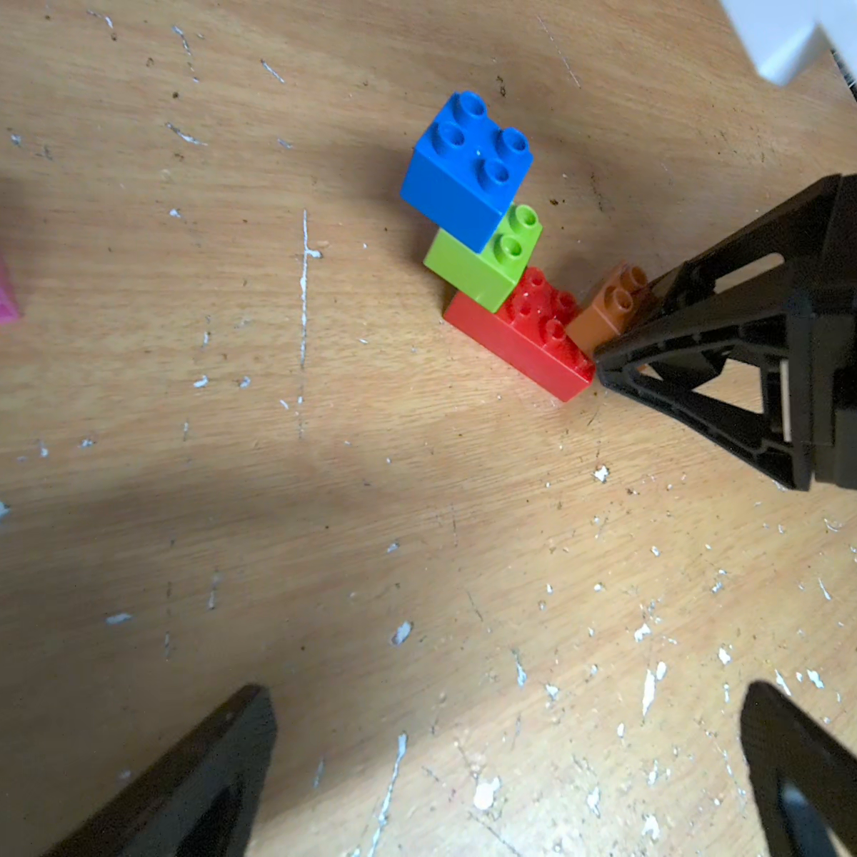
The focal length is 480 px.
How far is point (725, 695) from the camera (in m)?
0.206
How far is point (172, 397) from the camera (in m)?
0.143
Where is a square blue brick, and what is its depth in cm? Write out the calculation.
Position in the image: (473, 162)
Endpoints: (432, 220), (499, 128)
Size in the image = √((499 - 432)² + (220 - 128)²) = 114 px
Real size ≈ 3.7 cm
Depth = focal length × real size / size in the image = 480 × 3.7 / 114 = 15.6 cm
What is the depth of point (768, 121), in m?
0.425
